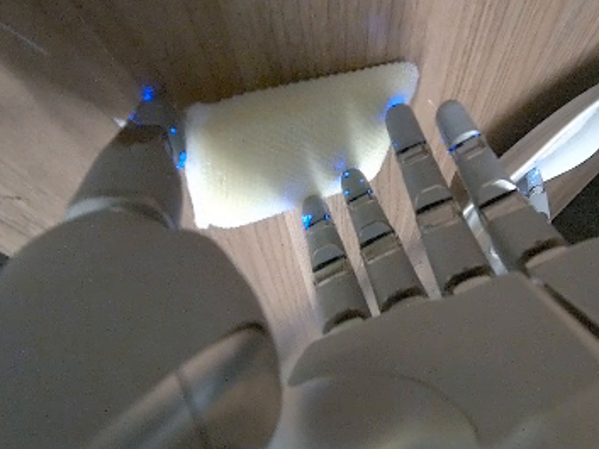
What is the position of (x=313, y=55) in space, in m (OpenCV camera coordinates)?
(0.006, -0.064, 0.154)

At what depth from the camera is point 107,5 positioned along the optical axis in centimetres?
11.3

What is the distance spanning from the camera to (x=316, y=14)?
14.1cm

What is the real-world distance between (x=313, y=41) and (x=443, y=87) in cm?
10.5

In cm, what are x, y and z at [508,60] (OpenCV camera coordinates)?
(13.5, -9.8, 22.4)

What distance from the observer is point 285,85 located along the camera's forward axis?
0.156 m

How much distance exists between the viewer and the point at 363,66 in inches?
6.72

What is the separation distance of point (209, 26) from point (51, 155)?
0.068 m

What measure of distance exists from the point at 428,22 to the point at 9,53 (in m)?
0.154

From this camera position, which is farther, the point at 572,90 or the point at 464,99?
the point at 572,90

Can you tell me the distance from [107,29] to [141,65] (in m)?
0.014

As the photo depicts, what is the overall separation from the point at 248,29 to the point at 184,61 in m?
0.024

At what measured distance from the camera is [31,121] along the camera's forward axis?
0.429 feet

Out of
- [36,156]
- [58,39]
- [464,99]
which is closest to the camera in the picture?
[58,39]

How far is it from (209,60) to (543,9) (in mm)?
194

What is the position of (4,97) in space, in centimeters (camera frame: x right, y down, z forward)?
(-8.3, -3.4, 12.2)

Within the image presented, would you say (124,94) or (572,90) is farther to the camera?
(572,90)

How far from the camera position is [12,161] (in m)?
0.139

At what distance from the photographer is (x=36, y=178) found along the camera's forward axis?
0.486 feet

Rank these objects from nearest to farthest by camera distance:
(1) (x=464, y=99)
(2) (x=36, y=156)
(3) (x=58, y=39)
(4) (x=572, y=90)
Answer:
(3) (x=58, y=39) → (2) (x=36, y=156) → (1) (x=464, y=99) → (4) (x=572, y=90)

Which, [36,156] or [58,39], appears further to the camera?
[36,156]

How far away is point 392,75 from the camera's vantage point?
0.162 meters

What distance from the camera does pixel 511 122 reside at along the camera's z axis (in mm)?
299
